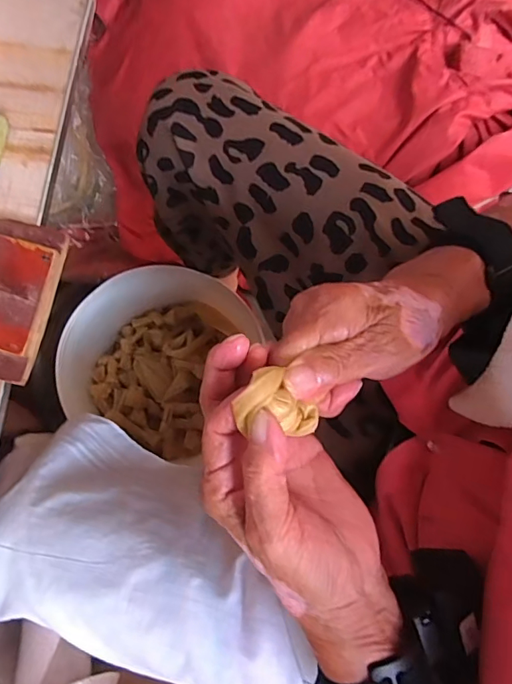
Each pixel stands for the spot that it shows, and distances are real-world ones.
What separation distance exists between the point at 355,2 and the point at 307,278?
52.5 centimetres

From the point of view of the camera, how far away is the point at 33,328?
1.062 ft

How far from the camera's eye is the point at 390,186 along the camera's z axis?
1.290 ft

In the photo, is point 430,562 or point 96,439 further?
point 96,439

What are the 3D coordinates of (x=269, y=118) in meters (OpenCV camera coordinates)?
(0.008, -0.181, 0.385)

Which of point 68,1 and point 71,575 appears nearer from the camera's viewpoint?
point 71,575

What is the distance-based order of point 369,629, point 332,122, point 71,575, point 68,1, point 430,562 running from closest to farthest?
1. point 369,629
2. point 430,562
3. point 71,575
4. point 68,1
5. point 332,122

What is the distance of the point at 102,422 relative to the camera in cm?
45.5

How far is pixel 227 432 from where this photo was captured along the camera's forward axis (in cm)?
23.0

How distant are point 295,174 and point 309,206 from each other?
0.027 metres

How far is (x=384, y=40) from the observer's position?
67.8 centimetres

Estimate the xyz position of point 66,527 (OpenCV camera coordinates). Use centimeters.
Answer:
(-15.1, 14.4, 35.9)

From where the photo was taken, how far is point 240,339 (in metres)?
0.227

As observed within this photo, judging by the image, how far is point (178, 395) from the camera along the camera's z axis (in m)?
0.681

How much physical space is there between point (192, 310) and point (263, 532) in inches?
21.91

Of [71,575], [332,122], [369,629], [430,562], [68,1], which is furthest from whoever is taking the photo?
[332,122]

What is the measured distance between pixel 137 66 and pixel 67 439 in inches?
24.11

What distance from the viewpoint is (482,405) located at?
28.0 cm

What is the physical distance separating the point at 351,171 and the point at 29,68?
0.281 meters

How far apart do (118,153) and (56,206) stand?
146 mm

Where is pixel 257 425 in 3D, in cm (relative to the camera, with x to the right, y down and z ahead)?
(-0.1, 3.6, 21.1)

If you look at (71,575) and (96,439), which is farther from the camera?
(96,439)

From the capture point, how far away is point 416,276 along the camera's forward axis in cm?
28.3
